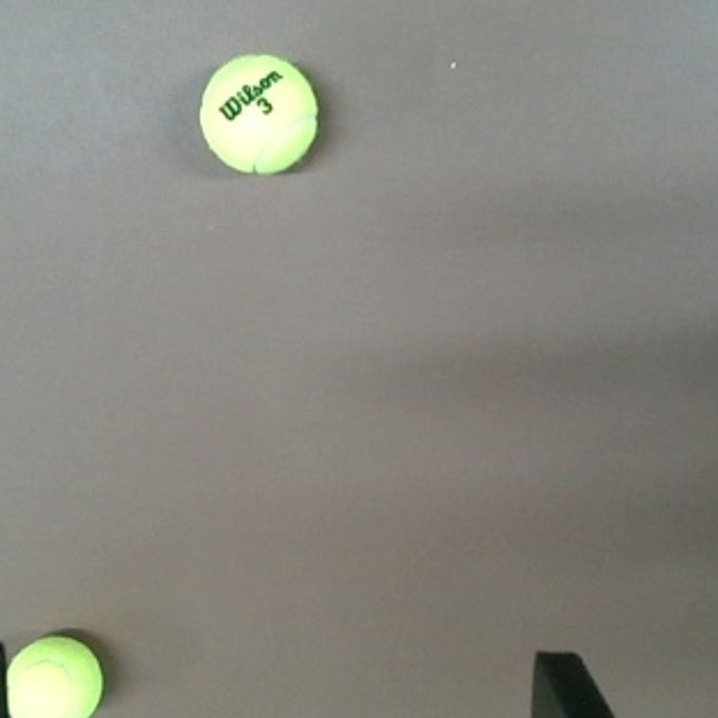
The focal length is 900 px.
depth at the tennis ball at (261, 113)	0.50 m
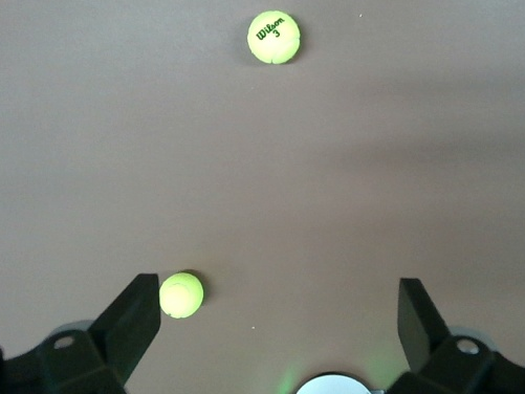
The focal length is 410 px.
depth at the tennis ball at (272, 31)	0.51 m
